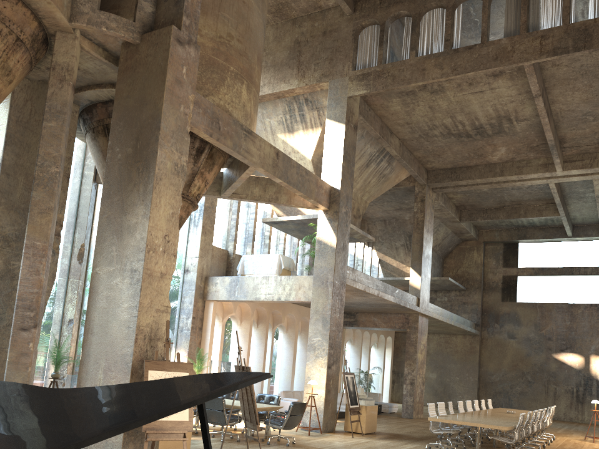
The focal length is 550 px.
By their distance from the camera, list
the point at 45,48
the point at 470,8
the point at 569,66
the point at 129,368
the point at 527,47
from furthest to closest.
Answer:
the point at 470,8, the point at 569,66, the point at 527,47, the point at 45,48, the point at 129,368

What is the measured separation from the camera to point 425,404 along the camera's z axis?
27.9 metres

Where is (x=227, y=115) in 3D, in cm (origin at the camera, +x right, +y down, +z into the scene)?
(-139, -209, 1103)

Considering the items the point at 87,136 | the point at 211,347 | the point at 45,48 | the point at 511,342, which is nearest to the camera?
the point at 45,48

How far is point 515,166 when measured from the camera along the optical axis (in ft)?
64.6

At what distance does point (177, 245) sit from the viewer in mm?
8301

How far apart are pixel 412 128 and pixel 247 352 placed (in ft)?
29.4

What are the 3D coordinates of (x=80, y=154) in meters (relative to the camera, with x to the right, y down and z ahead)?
(-15.56, -4.92, 40.25)

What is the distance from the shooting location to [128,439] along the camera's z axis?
718cm

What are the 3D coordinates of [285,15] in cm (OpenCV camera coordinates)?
(-41, -596, 1676)

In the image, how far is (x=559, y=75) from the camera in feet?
47.0

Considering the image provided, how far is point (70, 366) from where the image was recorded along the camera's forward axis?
12.8 m

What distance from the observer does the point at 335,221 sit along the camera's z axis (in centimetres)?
1432

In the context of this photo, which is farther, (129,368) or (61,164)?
(61,164)

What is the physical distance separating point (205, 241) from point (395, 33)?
9549 millimetres

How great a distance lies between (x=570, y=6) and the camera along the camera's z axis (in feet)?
42.5

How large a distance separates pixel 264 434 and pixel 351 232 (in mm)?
8390

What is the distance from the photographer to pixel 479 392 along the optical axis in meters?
27.0

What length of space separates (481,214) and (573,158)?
6.82 meters

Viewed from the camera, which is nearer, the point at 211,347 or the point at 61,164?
the point at 61,164

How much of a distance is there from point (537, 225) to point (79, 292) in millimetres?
22059

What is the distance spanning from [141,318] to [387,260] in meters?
21.3

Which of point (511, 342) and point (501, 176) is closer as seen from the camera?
point (501, 176)
